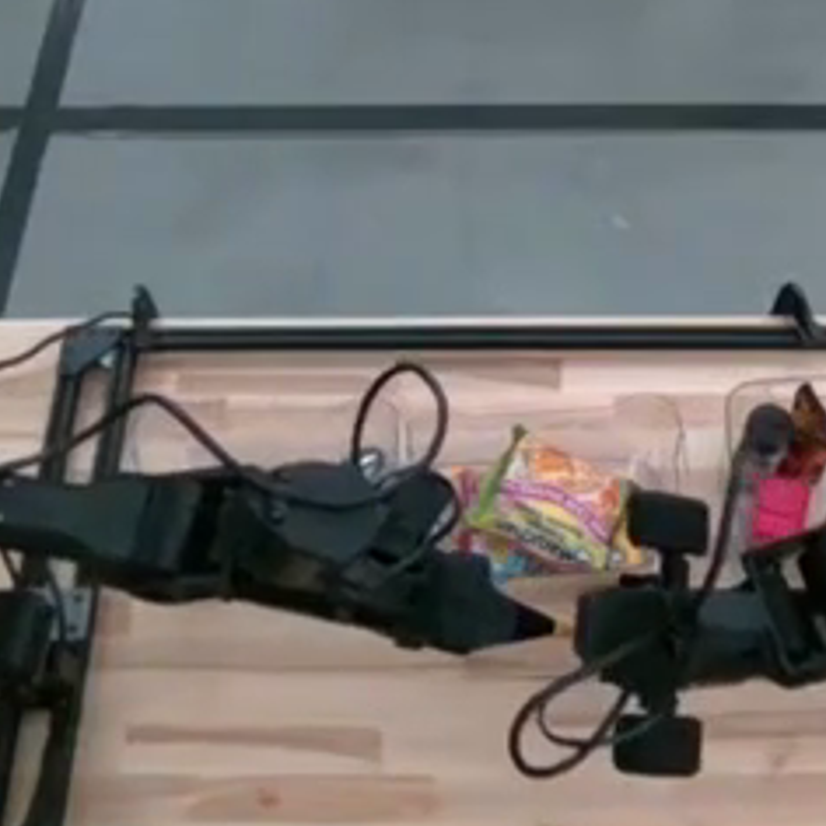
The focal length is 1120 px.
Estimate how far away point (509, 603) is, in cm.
72.2
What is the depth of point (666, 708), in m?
0.738
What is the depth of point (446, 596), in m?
0.658
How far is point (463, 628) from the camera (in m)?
0.658
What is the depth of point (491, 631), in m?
0.715
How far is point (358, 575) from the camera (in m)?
0.704
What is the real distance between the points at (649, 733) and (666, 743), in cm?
1.7
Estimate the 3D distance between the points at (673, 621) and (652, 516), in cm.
14.7
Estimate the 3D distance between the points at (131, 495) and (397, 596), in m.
0.174
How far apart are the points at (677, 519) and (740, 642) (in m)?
0.150
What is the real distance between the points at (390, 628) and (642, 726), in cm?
17.5
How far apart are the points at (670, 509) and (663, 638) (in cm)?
15.4
